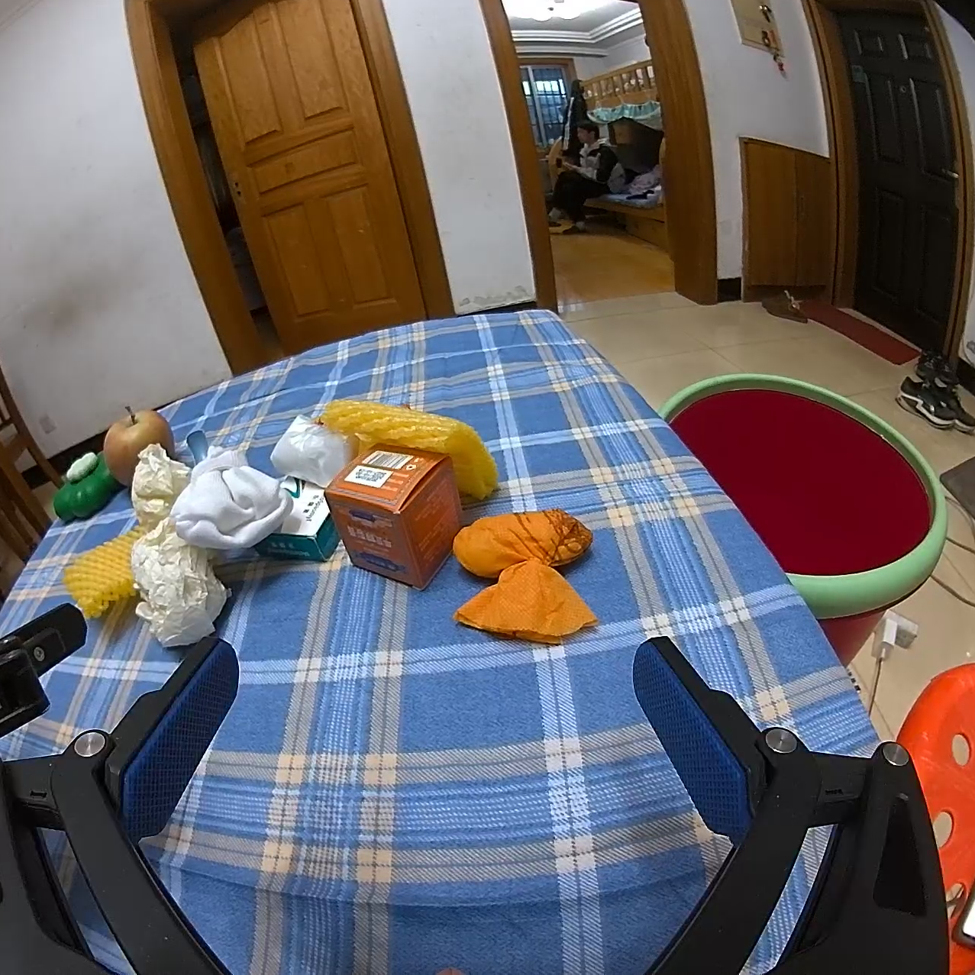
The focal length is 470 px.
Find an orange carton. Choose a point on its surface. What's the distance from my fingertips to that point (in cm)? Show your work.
Where the fingertips would meet: pixel (444, 635), depth ≈ 12.9 cm
Orange carton: pixel (397, 514), depth ≈ 19.2 cm
Forward = object depth - fingertip depth = 19.2 - 12.9 = 6.3 cm
Right of the fingertips ≈ -1.9 cm
Down from the fingertips ≈ -3.3 cm
Straight-line distance = sqrt(forward^2 + right^2 + down^2) = sqrt(6.3^2 + (-1.9)^2 + (-3.3)^2) = 7.4 cm
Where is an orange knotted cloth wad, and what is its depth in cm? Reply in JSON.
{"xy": [516, 549], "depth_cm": 20.1}
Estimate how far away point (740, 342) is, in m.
1.560
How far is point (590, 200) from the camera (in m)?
3.559
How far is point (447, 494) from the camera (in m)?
0.219
